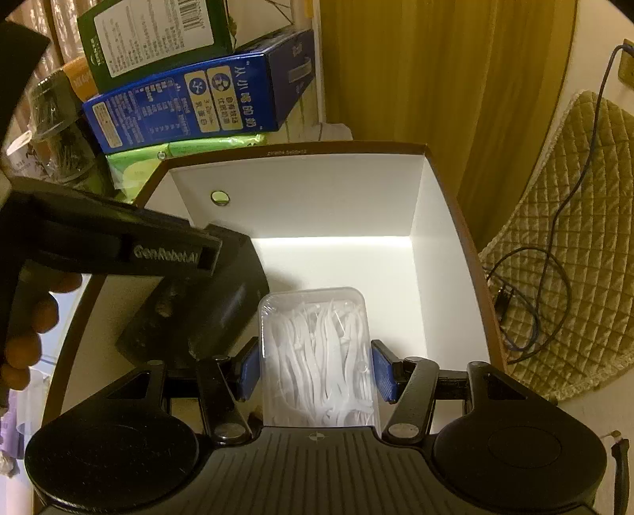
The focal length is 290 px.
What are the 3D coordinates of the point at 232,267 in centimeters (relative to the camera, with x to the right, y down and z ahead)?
(-6.1, -0.6, 21.2)

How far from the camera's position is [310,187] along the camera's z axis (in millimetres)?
266

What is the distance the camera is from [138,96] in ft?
0.830

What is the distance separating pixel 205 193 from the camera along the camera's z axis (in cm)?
27.6

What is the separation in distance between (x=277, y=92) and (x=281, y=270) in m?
0.184

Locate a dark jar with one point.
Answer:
[60,131]

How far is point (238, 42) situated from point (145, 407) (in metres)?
0.319

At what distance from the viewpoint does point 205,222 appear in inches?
12.17

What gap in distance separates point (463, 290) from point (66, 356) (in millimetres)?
249

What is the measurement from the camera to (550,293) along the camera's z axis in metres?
0.432

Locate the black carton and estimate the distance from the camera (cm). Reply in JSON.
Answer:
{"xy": [210, 309], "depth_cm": 20.1}

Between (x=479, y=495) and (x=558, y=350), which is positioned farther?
(x=558, y=350)

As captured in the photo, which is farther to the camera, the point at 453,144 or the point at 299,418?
the point at 453,144

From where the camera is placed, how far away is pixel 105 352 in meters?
0.167

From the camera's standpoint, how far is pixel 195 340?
0.621 ft

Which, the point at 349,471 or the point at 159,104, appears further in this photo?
the point at 159,104

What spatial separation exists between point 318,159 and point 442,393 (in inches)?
8.32

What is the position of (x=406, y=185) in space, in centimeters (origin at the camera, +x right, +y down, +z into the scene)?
(8.3, -8.3, 25.5)

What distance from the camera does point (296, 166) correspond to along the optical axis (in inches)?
9.74
